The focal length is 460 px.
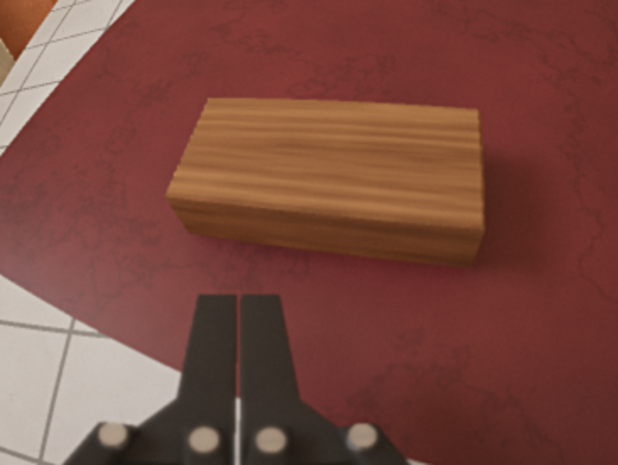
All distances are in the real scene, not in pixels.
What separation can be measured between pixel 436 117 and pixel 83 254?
144mm

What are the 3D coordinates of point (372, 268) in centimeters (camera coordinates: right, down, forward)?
(2.1, 1.2, 15.3)

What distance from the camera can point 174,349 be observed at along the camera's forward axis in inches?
5.75

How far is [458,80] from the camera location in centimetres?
19.1

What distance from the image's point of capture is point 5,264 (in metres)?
0.172

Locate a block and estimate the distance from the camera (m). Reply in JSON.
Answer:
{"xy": [336, 178], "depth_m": 0.140}

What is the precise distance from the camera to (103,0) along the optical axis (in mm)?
286

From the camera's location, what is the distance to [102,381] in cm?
14.2

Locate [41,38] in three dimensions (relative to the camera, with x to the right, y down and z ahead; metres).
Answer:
(-0.195, -0.142, 0.275)

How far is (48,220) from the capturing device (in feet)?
0.597

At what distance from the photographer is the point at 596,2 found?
0.210 m

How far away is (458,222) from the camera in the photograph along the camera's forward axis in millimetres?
127
